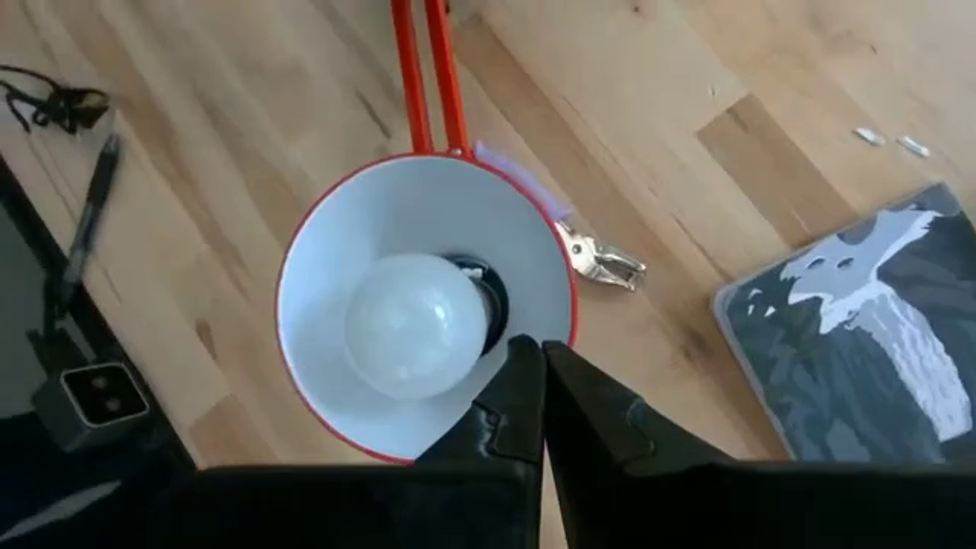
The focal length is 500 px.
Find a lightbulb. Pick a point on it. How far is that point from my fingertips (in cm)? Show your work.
Where the fingertips would meet: pixel (545, 361), depth ≈ 10.9 cm
Lightbulb: pixel (415, 313), depth ≈ 18.5 cm
Ahead = object depth - fingertip depth = 18.5 - 10.9 = 7.6 cm
Right of the fingertips ≈ -4.1 cm
Down from the fingertips ≈ -0.5 cm
Distance = sqrt(ahead^2 + right^2 + down^2) = sqrt(7.6^2 + (-4.1)^2 + (-0.5)^2) = 8.6 cm
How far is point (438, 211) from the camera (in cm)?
21.9
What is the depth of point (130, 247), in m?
0.359
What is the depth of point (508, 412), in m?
0.071
